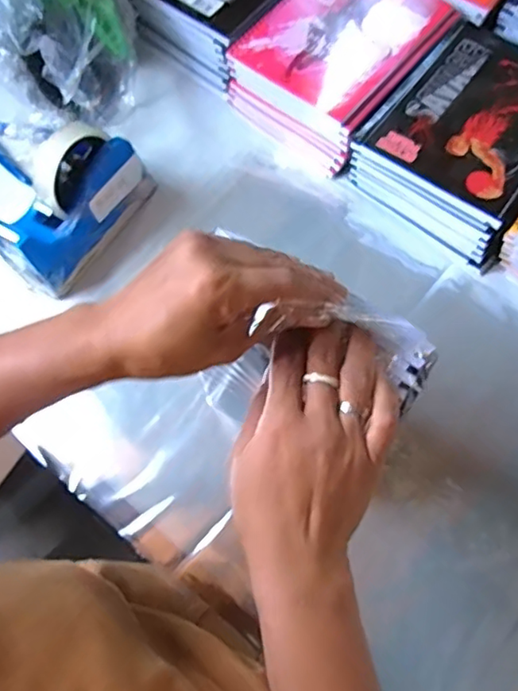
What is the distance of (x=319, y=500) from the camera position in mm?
297

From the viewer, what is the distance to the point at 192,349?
0.978 ft

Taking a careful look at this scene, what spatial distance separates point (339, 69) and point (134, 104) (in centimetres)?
23.8

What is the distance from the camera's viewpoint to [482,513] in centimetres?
48.4

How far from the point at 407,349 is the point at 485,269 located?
0.27 meters

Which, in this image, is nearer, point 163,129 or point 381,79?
point 381,79

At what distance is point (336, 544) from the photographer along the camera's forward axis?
30.5 centimetres

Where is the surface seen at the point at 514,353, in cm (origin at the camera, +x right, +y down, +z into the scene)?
(23.6, 0.7, 53.1)

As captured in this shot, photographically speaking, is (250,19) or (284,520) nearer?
(284,520)

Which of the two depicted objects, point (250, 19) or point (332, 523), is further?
point (250, 19)

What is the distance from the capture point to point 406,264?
0.56 m

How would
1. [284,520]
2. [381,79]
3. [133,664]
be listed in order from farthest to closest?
[381,79], [284,520], [133,664]

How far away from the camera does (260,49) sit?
58.9cm

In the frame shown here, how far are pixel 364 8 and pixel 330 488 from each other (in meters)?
0.54

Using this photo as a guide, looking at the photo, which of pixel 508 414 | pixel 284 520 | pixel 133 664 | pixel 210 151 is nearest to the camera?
pixel 133 664

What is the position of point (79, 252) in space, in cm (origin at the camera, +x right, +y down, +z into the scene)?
(-17.8, -9.2, 58.6)

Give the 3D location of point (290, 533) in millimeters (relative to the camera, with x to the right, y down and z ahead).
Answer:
(16, 95, 298)

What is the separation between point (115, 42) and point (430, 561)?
1.913ft

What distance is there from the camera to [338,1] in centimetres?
61.0

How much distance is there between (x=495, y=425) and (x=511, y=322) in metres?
0.10

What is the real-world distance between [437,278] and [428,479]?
19.2cm

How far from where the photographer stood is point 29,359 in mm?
307

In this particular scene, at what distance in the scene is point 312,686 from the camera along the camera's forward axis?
28.4cm
